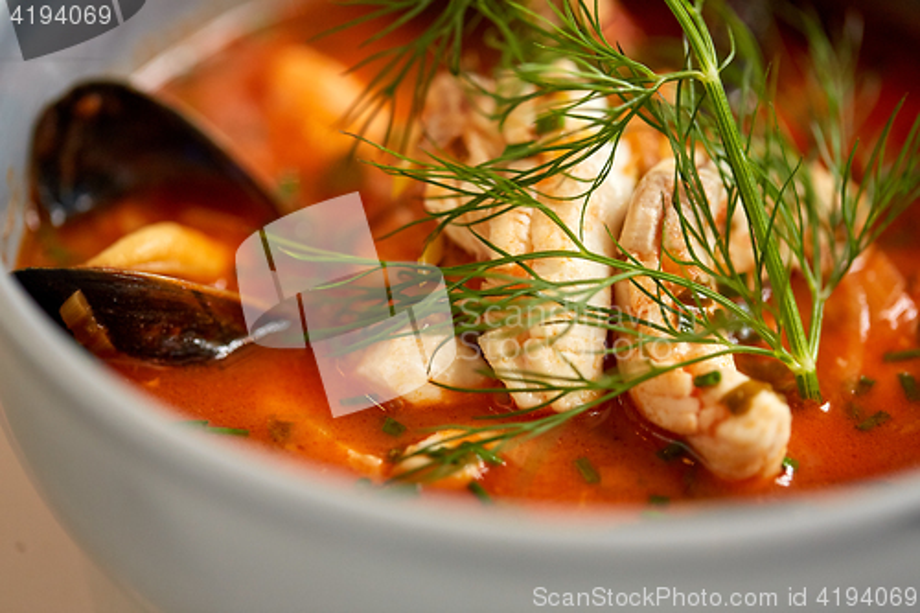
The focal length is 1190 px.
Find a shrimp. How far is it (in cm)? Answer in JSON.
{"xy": [530, 234], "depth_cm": 16.0}
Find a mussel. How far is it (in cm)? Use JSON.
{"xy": [113, 170], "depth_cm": 18.8}
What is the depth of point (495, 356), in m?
0.15
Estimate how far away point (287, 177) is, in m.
0.20
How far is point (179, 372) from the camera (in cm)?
16.2
